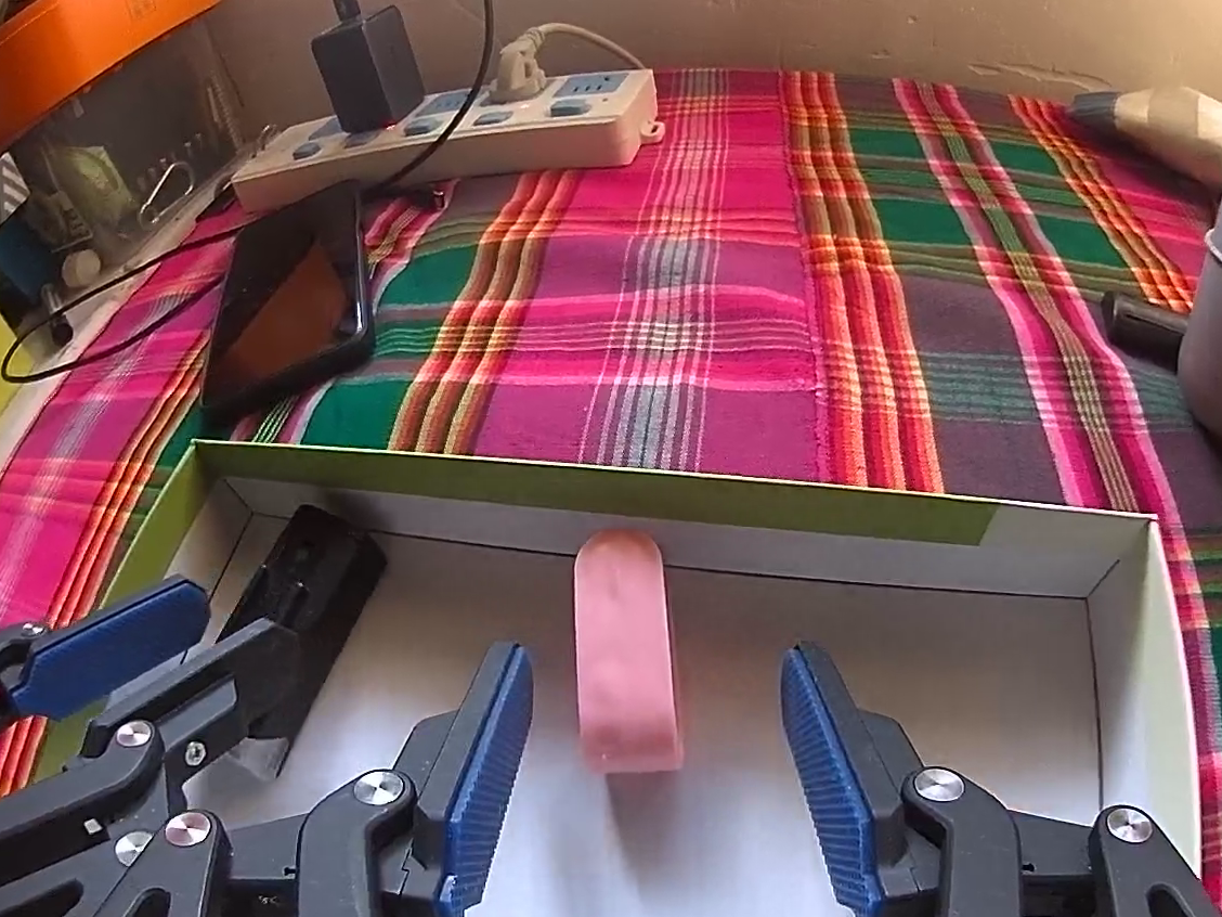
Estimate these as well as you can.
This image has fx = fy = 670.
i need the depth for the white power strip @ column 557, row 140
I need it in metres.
That's 0.280 metres.
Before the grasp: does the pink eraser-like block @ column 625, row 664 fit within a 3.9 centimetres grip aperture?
Yes.
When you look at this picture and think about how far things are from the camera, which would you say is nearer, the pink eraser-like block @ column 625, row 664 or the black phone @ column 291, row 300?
The pink eraser-like block.
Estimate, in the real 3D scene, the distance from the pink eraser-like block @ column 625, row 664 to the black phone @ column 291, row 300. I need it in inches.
I get 8.6 inches.
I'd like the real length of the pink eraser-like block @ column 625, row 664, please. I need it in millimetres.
48 millimetres, roughly.
